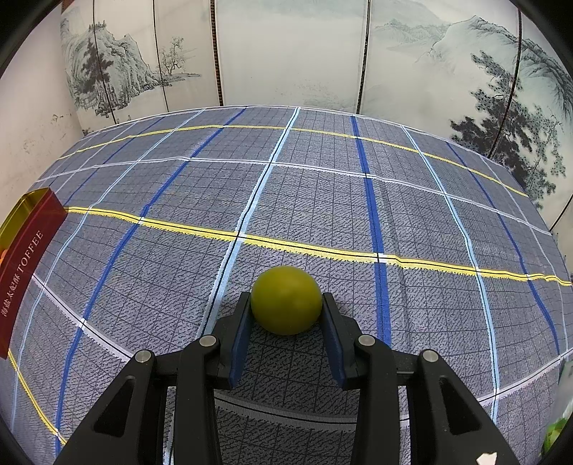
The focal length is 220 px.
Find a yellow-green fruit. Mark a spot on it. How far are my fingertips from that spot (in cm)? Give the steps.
Where the fingertips would meet: at (285, 304), depth ≈ 12.9 cm
Yellow-green fruit: at (285, 296), depth ≈ 9.7 cm
Ahead = object depth − fingertip depth = 9.7 − 12.9 = -3.2 cm
Right of the fingertips ≈ 0.0 cm
Down from the fingertips ≈ -1.3 cm
Distance = √(ahead² + right² + down²) = √((-3.2)² + 0.0² + (-1.3)²) = 3.5 cm
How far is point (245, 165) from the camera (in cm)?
22.9
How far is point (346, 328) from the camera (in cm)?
8.3
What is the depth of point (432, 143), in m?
0.305
